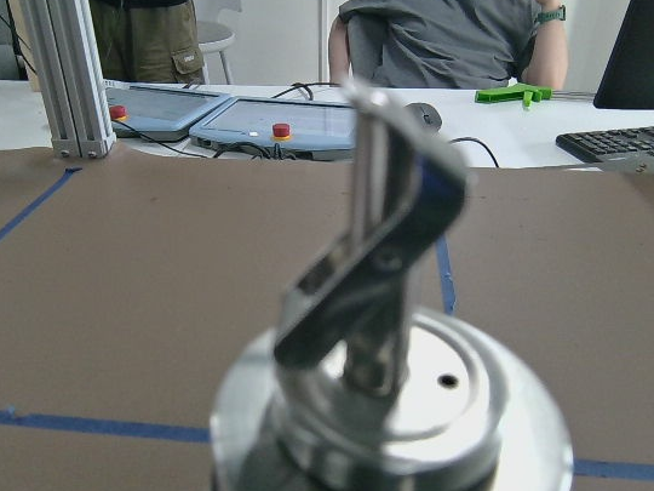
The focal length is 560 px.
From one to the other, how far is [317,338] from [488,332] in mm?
276

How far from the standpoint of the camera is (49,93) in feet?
1.986

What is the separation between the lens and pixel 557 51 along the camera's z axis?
1.473 metres

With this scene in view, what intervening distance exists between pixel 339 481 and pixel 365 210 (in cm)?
7.2

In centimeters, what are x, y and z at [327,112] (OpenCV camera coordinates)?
(0.1, -24.8, 104.4)

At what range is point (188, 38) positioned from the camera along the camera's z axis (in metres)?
1.614

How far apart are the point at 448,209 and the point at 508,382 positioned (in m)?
0.067

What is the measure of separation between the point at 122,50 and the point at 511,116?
108.3 cm

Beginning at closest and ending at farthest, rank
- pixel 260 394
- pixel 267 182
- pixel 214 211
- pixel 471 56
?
pixel 260 394, pixel 214 211, pixel 267 182, pixel 471 56

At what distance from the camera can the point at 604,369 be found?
365 millimetres

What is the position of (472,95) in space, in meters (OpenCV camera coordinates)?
(0.317, -0.327, 1.235)

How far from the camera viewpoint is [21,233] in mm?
507

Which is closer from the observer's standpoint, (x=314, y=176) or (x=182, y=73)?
(x=314, y=176)

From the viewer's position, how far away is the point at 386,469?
0.143 metres

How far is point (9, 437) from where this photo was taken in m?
0.309

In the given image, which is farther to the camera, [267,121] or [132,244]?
[267,121]

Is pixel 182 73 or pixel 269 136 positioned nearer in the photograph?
pixel 269 136

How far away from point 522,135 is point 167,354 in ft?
2.743

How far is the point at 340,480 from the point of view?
0.147 m

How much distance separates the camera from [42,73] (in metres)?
0.593

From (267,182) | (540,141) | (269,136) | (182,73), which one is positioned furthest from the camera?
(182,73)

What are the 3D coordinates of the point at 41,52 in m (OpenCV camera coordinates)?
(-0.302, -0.204, 0.583)

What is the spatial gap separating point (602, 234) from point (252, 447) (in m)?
0.453
